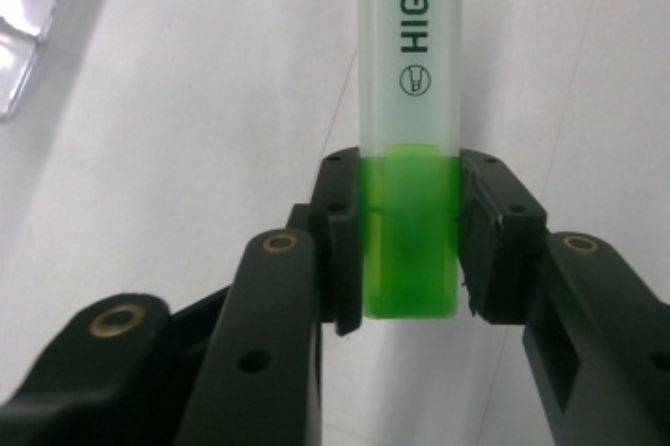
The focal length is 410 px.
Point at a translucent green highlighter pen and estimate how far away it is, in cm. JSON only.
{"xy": [409, 27], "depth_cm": 8.7}
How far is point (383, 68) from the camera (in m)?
0.088
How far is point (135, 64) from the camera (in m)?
0.186
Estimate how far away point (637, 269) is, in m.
0.156
